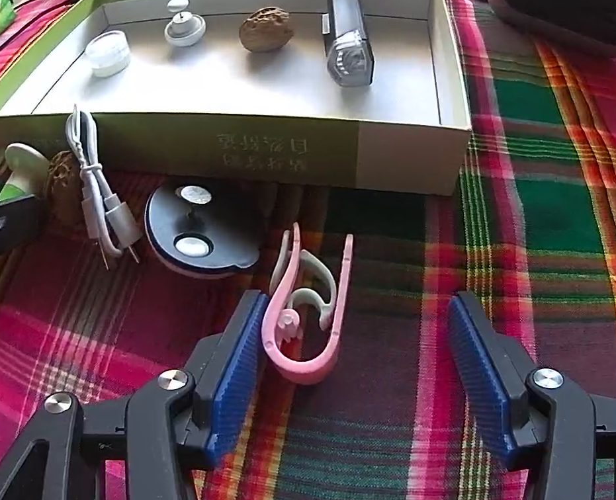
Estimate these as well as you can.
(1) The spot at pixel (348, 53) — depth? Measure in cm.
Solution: 16.8 centimetres
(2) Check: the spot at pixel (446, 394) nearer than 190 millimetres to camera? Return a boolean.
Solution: true
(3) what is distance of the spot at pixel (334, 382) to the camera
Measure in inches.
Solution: 4.6 inches
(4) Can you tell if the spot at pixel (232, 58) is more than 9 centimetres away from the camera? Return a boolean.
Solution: true
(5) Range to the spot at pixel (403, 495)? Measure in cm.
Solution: 9.8 centimetres
